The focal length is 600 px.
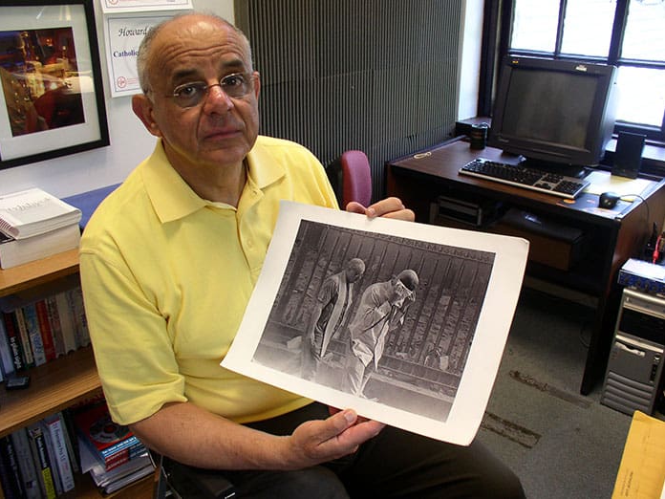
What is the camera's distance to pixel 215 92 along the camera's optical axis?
1.06 metres

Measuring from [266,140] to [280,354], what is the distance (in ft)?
1.84

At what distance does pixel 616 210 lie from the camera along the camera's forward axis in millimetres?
2174

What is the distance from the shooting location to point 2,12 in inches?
58.5

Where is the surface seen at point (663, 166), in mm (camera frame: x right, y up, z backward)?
(1392, 347, -2519)

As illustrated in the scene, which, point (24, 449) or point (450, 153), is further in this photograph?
point (450, 153)

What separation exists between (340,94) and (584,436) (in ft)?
5.37

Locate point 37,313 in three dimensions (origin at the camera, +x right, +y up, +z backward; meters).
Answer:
(-0.79, -0.17, -1.60)

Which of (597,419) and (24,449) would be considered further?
(597,419)

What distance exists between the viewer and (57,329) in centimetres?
167

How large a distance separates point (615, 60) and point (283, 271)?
97.0 inches

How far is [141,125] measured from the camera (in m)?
1.90

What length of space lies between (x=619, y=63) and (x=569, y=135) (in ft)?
2.22

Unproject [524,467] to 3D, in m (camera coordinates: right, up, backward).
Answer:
(0.65, -0.74, -2.04)

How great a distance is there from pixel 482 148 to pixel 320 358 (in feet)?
7.19

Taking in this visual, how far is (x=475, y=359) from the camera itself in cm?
93

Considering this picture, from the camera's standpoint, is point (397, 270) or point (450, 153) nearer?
point (397, 270)

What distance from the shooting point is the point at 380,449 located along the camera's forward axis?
1.27 metres

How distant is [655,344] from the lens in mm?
2162

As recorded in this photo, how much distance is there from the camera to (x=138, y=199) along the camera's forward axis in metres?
1.13

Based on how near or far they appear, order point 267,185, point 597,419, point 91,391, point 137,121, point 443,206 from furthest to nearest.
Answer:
1. point 443,206
2. point 597,419
3. point 137,121
4. point 91,391
5. point 267,185

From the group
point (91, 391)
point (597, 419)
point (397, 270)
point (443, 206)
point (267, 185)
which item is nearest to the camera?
point (397, 270)

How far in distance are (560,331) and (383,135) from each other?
4.07ft
